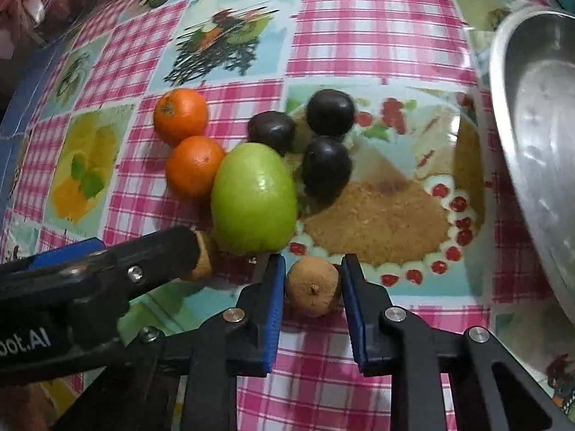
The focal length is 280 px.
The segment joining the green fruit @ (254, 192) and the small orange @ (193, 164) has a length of 3.7cm.
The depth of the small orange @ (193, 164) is 12.1cm.
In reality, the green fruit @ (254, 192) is 3.6cm wide.
